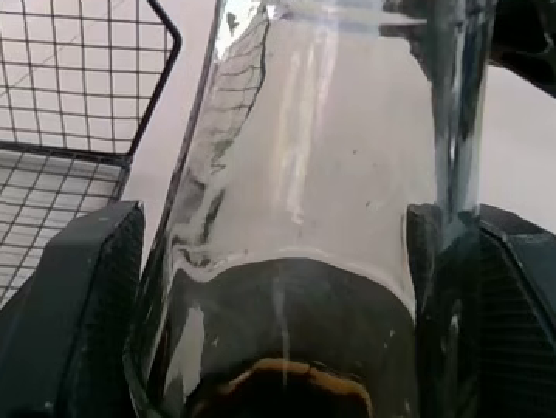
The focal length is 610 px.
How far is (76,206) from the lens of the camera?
0.927ft

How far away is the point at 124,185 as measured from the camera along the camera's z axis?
11.76 inches

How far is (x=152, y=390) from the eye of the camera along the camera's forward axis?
7.3 cm

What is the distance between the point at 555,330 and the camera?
0.223 ft

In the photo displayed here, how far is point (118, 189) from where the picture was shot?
11.66 inches

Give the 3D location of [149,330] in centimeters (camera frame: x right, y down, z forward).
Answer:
(-1.6, 1.5, 7.5)

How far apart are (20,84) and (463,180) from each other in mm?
349

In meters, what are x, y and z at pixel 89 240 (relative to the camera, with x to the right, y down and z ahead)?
(-0.024, 0.004, 0.078)

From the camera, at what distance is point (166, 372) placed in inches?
2.84

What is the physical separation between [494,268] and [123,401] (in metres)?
0.05

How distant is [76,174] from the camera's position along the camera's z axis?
0.30m

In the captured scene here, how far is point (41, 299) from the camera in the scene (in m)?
0.07

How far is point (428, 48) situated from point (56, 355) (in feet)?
0.17

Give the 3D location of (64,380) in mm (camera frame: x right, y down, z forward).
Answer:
(-21, 17, 60)

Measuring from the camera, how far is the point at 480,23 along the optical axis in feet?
0.23
